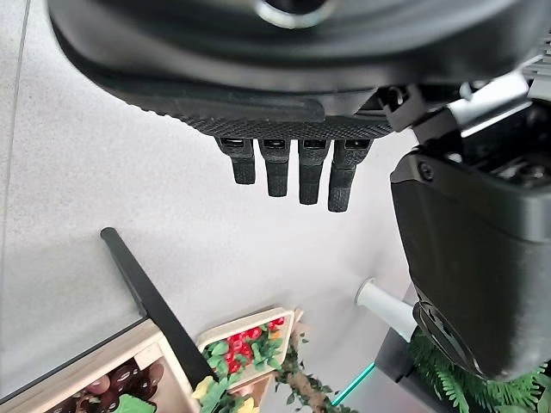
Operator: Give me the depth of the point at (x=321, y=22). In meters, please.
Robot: Depth: 0.042 m.
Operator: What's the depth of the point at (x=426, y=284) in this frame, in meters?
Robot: 0.085 m or so.
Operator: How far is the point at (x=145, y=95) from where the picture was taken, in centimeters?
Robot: The camera is 5.4 cm from the point at (x=145, y=95).
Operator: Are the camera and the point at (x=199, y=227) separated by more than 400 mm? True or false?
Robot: true
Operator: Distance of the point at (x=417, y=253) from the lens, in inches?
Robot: Close to 3.3 in.
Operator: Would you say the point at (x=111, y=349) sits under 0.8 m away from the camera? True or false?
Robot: true
